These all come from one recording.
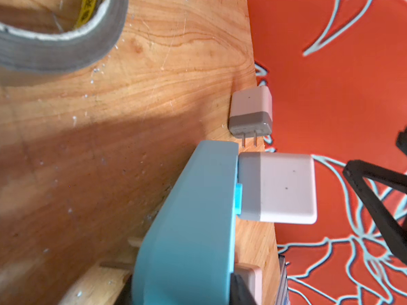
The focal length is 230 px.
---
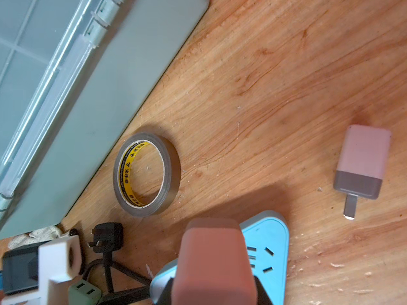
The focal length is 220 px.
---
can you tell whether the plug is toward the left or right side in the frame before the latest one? right
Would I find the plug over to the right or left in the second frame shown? right
